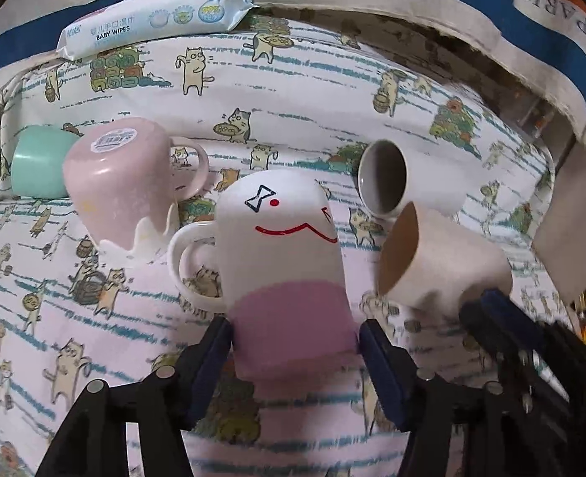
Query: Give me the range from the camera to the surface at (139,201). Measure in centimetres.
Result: 14.2 centimetres
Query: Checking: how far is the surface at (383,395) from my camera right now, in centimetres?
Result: 7.6 centimetres
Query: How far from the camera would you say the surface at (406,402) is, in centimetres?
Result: 6.2 centimetres
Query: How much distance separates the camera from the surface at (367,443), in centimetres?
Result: 11.7 centimetres
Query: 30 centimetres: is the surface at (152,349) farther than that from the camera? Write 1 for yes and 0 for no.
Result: 0
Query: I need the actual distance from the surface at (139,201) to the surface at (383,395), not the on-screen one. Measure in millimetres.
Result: 168 millimetres
